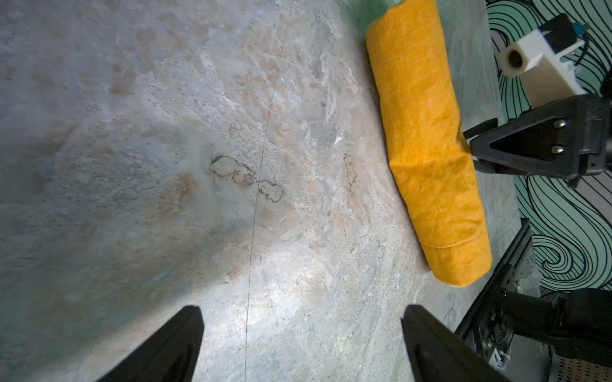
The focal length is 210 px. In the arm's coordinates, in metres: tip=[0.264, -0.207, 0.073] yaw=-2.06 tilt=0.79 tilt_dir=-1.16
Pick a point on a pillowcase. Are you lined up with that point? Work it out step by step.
Pillowcase: pixel (427, 149)
Where the gripper would land, going straight down: (253, 279)
Offset right in the picture: about 0.162 m
Offset up in the picture: about 0.103 m
Picture right, in the arm's axes = (cos(yaw), sin(yaw)) = (cos(-2.06), sin(-2.06)) = (-0.470, -0.883)
Picture up, in the arm's axes = (-sin(yaw), cos(yaw)) = (0.883, -0.470)
Move = offset right * picture right + offset up * picture up = 0.162 * (-0.470, -0.883) + 0.103 * (0.883, -0.470) = (0.015, -0.191) m
Target = tip + move = (0.264, -0.207) + (0.015, -0.191) = (0.279, -0.398) m
Distance to move = sqrt(0.015^2 + (-0.191)^2) = 0.192 m
Lined up (within 0.02 m)? 0.192 >= 0.02, so no
